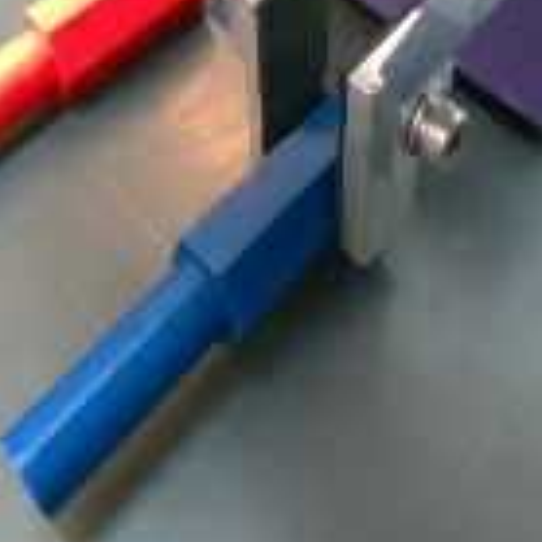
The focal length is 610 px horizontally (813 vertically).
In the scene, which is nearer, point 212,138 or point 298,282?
point 298,282

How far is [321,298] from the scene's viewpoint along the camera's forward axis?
150mm

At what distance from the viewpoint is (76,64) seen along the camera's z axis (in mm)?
179

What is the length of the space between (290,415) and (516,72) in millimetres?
96

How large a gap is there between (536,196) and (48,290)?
0.13 meters

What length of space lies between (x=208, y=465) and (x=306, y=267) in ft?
0.15

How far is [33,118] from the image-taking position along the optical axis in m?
0.19

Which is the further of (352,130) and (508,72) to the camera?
(508,72)

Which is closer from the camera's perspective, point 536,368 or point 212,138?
point 536,368

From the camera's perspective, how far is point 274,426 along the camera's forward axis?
13.3cm

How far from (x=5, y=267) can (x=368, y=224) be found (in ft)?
0.30

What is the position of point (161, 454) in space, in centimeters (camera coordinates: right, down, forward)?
(-2.4, 3.0, 13.1)

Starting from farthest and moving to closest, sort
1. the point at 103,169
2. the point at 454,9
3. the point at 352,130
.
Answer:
the point at 103,169
the point at 352,130
the point at 454,9

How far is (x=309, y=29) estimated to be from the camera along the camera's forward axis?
0.492 feet

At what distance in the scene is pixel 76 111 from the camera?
188 mm

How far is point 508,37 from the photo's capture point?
16.4 cm

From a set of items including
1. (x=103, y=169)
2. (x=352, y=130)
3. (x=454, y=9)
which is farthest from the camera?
(x=103, y=169)

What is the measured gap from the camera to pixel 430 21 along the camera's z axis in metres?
0.11

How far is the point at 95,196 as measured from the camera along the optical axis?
0.17 metres

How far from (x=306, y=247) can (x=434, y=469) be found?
49 mm

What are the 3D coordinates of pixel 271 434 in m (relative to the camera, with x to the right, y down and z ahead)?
(0.000, 0.027, 0.133)

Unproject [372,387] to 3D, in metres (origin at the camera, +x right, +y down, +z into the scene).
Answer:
(0.023, 0.020, 0.137)
